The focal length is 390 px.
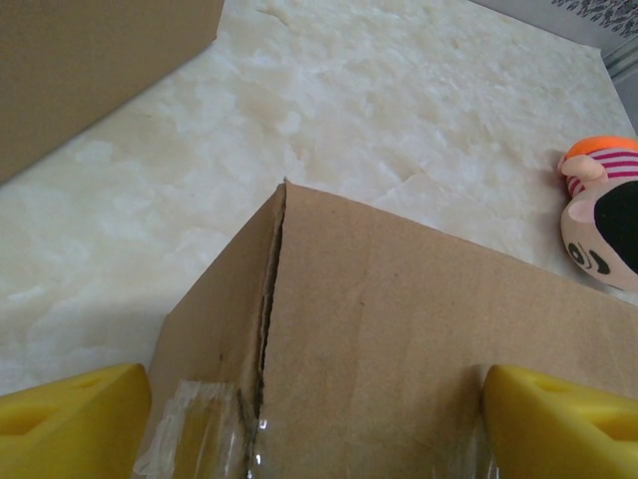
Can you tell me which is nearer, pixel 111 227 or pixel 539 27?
pixel 111 227

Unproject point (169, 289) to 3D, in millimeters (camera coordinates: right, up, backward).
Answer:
(-79, -26, -218)

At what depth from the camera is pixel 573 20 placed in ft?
1.841

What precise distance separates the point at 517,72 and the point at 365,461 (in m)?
0.542

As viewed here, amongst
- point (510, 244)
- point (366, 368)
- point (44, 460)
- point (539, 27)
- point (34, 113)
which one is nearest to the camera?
point (44, 460)

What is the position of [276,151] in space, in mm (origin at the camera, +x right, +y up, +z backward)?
(-26, 66, -281)

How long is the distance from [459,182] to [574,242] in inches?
5.05

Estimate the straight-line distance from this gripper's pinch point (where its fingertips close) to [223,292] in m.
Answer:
0.035

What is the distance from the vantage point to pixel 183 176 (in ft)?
0.797

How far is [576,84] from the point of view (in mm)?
557

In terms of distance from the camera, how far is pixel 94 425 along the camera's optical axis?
73 mm

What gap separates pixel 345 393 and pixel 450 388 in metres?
0.028

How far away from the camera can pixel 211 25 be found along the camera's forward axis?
260 mm

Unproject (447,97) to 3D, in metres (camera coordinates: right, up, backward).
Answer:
(0.138, 0.149, -0.399)

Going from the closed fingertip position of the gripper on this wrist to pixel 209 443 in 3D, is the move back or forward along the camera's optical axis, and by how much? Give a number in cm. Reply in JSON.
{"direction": "back", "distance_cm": 1.9}

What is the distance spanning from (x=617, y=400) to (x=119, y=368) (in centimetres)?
10.2

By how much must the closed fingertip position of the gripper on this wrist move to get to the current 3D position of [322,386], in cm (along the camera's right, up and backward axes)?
(0.1, 0.5, 1.5)

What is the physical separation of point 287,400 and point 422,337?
3.6 centimetres

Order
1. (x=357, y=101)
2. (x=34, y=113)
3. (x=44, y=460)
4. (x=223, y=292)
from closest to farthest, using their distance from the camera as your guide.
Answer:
(x=44, y=460) < (x=223, y=292) < (x=34, y=113) < (x=357, y=101)

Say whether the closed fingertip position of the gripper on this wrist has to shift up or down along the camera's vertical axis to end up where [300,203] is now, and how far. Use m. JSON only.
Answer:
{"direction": "up", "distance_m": 0.043}

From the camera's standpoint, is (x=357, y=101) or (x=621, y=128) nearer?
(x=357, y=101)

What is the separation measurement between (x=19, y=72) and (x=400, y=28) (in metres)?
0.358

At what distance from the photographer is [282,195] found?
90 mm

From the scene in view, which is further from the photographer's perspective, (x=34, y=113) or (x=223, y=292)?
(x=34, y=113)

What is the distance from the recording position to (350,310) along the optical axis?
8.7 centimetres

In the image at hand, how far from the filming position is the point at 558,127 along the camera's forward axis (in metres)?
0.489

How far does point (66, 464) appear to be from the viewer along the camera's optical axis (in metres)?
0.065
